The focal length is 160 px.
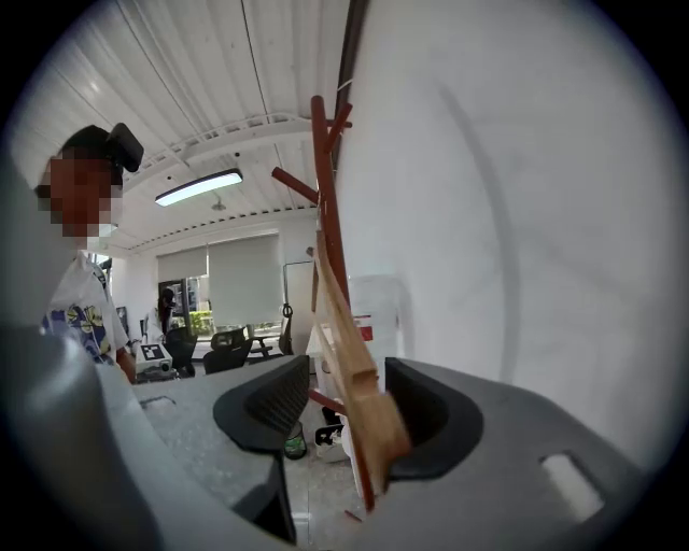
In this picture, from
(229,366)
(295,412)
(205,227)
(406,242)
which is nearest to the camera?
(295,412)

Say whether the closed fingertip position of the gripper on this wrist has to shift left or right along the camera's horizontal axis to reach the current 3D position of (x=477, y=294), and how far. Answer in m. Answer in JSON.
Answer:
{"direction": "right", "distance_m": 0.277}

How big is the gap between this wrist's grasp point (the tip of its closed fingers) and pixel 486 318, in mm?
323

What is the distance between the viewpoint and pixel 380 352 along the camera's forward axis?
0.595 meters

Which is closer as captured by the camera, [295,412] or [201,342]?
[295,412]

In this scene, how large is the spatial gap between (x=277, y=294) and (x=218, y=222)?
214.0cm

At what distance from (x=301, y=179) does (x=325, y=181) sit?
2.478 meters

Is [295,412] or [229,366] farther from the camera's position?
[229,366]

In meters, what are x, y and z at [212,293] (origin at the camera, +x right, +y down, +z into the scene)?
(-2.922, 0.385, 2.982)

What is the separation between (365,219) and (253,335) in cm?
323.8

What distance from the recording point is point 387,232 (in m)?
0.729

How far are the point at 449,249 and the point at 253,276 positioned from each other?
3.485m

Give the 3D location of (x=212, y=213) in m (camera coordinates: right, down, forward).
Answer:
(-2.637, -1.236, 2.580)

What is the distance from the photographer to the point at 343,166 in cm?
152.6

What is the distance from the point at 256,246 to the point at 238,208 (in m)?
0.875

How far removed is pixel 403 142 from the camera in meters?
0.450

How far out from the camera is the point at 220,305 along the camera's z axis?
2965 mm

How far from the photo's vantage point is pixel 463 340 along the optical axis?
0.318m

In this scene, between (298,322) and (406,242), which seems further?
(298,322)

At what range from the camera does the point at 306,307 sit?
2582mm

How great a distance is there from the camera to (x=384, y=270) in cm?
81.8

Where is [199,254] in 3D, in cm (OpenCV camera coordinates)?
(-341.7, -49.9, 304.0)

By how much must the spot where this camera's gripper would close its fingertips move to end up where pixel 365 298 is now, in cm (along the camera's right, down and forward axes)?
(8.4, 3.5, 51.0)

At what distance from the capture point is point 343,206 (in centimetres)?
185.1

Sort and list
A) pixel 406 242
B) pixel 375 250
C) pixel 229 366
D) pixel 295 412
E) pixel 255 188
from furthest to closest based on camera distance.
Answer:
1. pixel 255 188
2. pixel 229 366
3. pixel 375 250
4. pixel 406 242
5. pixel 295 412

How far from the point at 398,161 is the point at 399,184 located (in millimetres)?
86

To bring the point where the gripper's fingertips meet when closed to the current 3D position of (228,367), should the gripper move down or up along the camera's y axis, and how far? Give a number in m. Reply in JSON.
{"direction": "down", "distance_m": 0.722}
